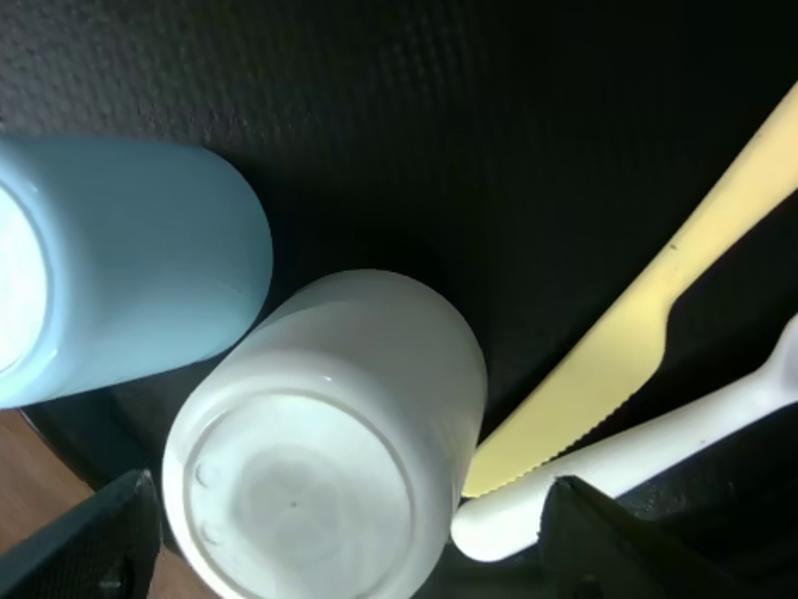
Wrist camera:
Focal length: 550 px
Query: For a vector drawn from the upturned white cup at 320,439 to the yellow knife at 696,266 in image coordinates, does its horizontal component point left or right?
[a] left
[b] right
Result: b
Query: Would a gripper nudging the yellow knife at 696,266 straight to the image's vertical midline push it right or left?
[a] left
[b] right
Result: a
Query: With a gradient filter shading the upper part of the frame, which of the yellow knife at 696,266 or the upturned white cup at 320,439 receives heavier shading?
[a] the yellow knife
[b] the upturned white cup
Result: a
